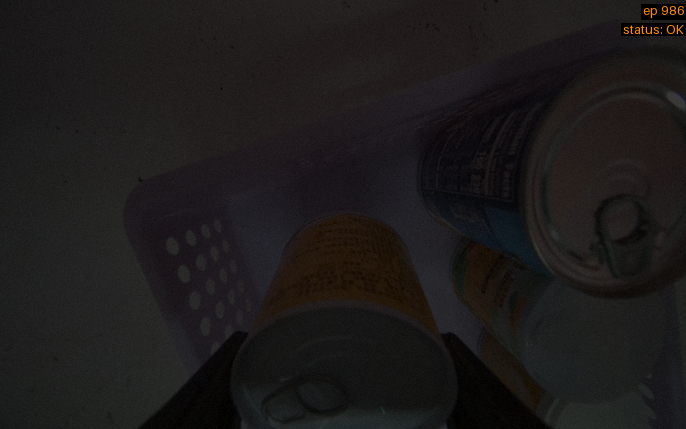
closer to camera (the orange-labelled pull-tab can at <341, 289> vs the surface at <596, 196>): The orange-labelled pull-tab can at <341, 289>.
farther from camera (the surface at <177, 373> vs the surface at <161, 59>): The surface at <177, 373>.
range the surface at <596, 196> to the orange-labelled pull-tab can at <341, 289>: 10.2 cm.
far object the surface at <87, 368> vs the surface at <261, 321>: The surface at <87, 368>.
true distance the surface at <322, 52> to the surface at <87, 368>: 30.5 cm.
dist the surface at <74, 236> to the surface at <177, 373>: 13.1 cm.
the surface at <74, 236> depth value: 18.4 cm.
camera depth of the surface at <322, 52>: 17.9 cm.
